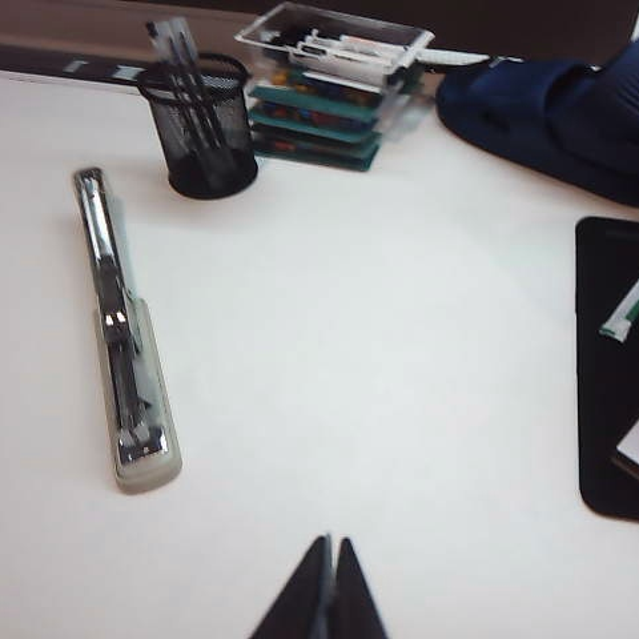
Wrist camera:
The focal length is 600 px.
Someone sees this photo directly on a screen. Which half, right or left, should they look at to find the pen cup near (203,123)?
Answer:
Left.
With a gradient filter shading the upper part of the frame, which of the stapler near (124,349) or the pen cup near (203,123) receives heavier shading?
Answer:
The pen cup.
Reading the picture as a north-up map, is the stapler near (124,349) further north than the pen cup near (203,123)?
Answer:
No.
